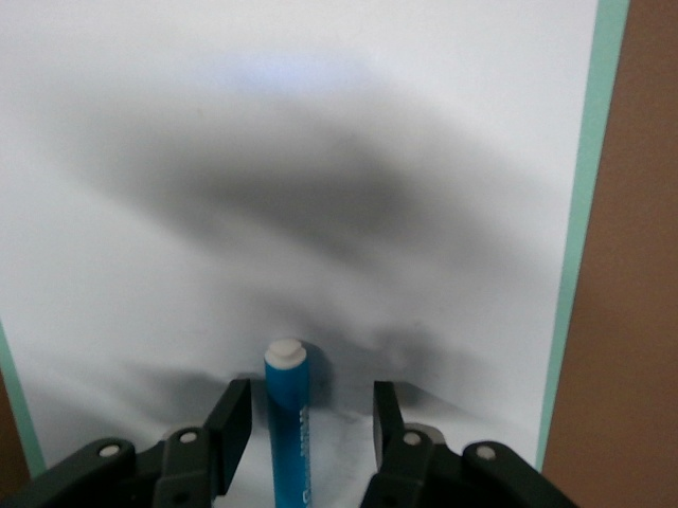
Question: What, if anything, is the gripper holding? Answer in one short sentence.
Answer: The gripper's jaws are open and don't appear to be holding anything, though a blue stick with a white end is between them.

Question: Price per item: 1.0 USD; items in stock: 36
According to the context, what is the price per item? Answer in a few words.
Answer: 1.0 USD

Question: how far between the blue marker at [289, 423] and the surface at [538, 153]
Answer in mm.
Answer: approximately 129 millimetres

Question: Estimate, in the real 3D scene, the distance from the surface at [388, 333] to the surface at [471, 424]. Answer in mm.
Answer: approximately 55 millimetres

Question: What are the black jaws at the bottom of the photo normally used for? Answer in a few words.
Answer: Grasping and holding objects

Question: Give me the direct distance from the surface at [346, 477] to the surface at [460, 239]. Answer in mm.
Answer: approximately 113 millimetres

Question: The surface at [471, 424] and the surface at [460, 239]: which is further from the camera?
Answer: the surface at [471, 424]

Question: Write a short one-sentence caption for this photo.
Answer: An open black gripper reaches around a blue stick with a white end over a white surface edged in green.

